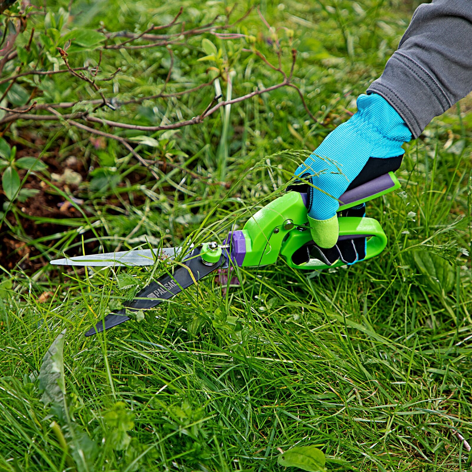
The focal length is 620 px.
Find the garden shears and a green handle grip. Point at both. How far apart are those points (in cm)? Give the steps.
Garden shears: at (249, 247), depth: about 58.2 cm
Green handle grip: at (295, 230), depth: about 60.8 cm
Gap in the image plane: about 4.9 cm
Depth gap = 60.8 - 58.2 = 2.6 cm
Total distance = sqrt(gap in the image plane^2 + depth gap^2) = sqrt(4.9^2 + 2.6^2) = 5.5 cm
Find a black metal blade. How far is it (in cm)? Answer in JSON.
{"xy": [162, 290], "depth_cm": 55.6}
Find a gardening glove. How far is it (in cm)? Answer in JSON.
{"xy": [349, 161], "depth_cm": 57.2}
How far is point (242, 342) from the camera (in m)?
0.562
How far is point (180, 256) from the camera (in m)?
0.567
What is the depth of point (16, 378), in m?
0.535
